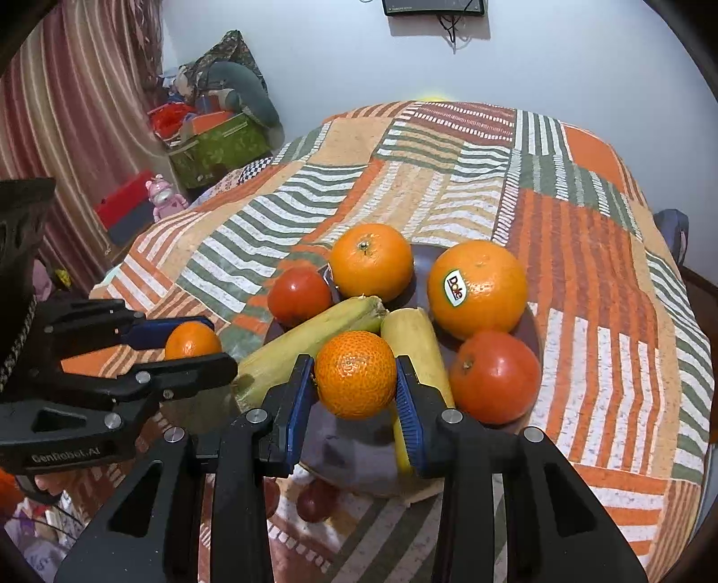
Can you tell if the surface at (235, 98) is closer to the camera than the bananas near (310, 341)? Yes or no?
No.
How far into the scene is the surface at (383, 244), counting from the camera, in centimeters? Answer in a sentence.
The camera is separated from the surface at (383, 244) by 19.3 centimeters.
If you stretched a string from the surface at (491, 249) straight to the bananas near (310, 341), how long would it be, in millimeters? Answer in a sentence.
The real-world distance between the surface at (491, 249) and the bananas near (310, 341) is approximately 123 millimeters.
